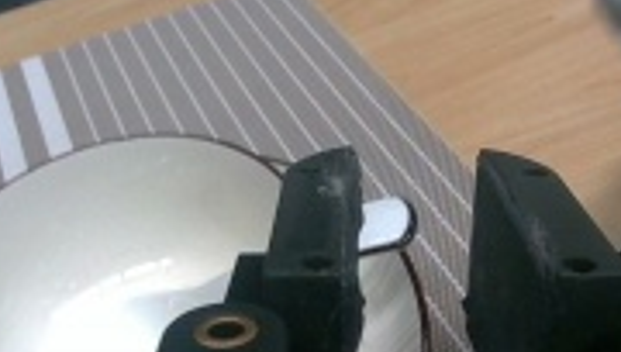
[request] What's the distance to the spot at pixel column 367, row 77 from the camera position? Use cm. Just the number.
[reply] 38.1
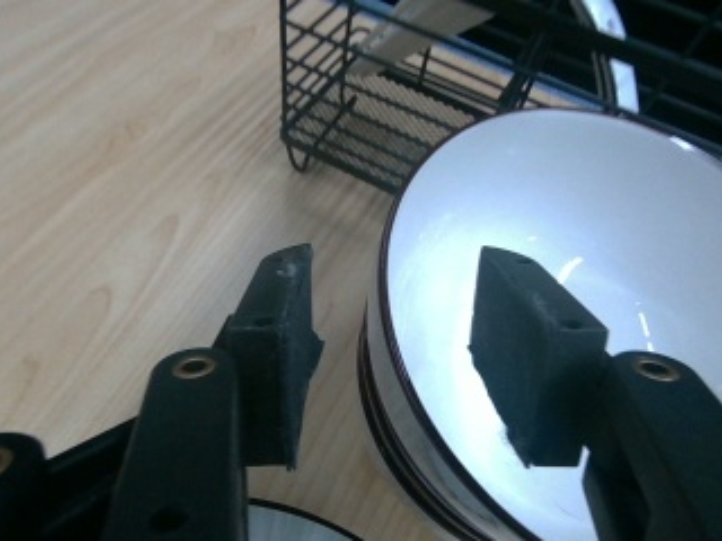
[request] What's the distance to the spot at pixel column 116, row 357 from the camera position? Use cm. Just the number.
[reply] 20.8
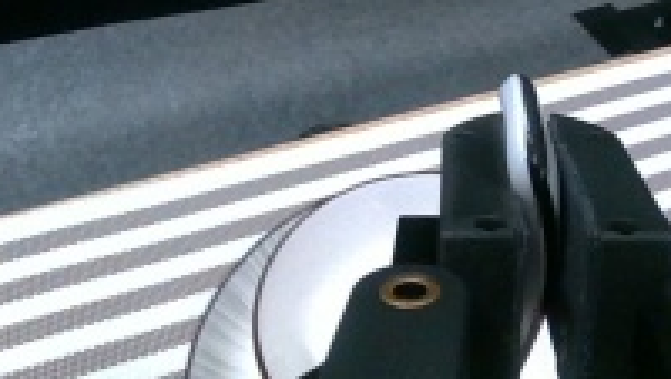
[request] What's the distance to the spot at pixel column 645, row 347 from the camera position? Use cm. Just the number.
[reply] 7.2
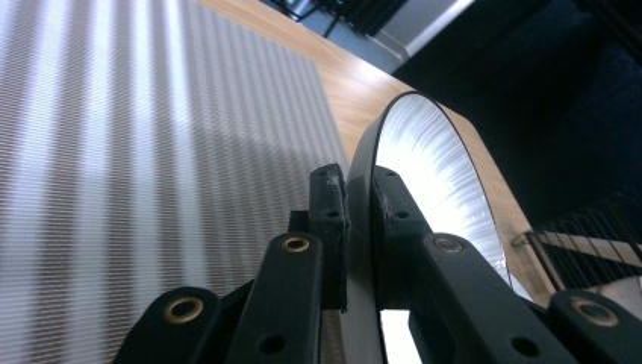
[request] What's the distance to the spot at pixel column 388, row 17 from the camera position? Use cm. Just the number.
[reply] 239.9
